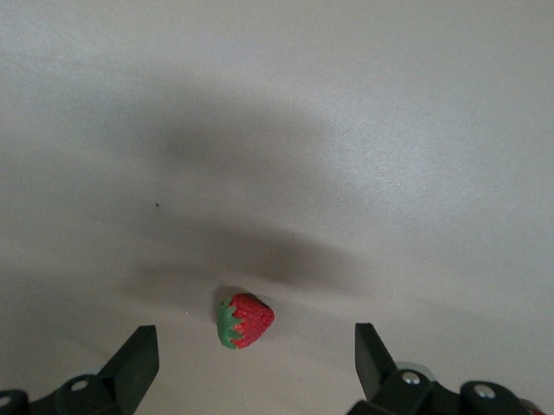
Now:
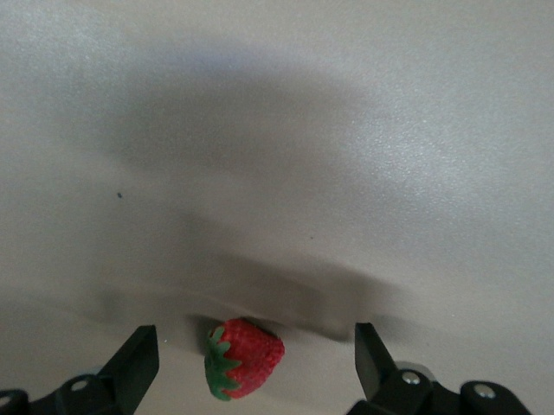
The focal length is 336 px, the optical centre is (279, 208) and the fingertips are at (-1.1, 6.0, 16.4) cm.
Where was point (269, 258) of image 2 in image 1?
[263, 249]
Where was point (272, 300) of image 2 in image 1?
[265, 280]
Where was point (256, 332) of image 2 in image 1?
[254, 301]
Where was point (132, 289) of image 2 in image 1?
[163, 273]
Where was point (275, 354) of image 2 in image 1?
[268, 317]
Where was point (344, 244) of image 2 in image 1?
[316, 239]
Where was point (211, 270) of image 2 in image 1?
[221, 258]
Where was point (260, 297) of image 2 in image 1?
[257, 278]
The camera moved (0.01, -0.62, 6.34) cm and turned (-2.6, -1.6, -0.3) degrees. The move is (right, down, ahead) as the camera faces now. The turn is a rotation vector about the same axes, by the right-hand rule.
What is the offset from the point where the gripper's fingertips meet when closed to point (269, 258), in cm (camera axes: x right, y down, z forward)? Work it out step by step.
Match in image 1: (263, 249)
Lens distortion: small
Without the rotation = (263, 249) rotated by (2.6, 1.6, 0.3) degrees = (272, 234)
Shift in y = 234 - 258 = -24 px
Pixels from centre = 234 - 208 = 26 px
Depth = (focal length × move down - pixels from centre × move ahead) / shift = (336 × (-0.62) - 26 × 6.34) / (-24) = (-208.32 - 164.84) / (-24) = -373.16 / (-24) = 15.5 cm
Right of the camera = (x - centre x) × depth / focal length = (269 - 279) × 15.5 / 336 = -0.5 cm
Down from the camera = (y - centre y) × depth / focal length = (258 - 208) × 15.5 / 336 = 2.3 cm
Offset = (right, down, depth) - fingertips = (-0.5, 2.3, 15.5) - (-1.1, 6.0, 16.4) = (0.6, -3.7, -0.9) cm
Between the fingers? no
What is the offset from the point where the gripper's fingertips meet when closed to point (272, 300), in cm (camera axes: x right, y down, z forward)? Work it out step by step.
Match in image 1: (265, 280)
Lens distortion: small
Without the rotation = (265, 280) rotated by (2.6, 1.6, 0.3) degrees = (274, 264)
Shift in y = 264 - 300 = -36 px
Pixels from centre = 264 - 208 = 56 px
Depth = (focal length × move down - pixels from centre × move ahead) / shift = (336 × (-0.62) - 56 × 6.34) / (-36) = (-208.32 - 355.04) / (-36) = -563.36 / (-36) = 15.6 cm
Right of the camera = (x - centre x) × depth / focal length = (272 - 279) × 15.6 / 336 = -0.3 cm
Down from the camera = (y - centre y) × depth / focal length = (300 - 208) × 15.6 / 336 = 4.3 cm
Offset = (right, down, depth) - fingertips = (-0.3, 4.3, 15.6) - (-1.1, 6.0, 16.4) = (0.8, -1.7, -0.8) cm
Between the fingers? maybe
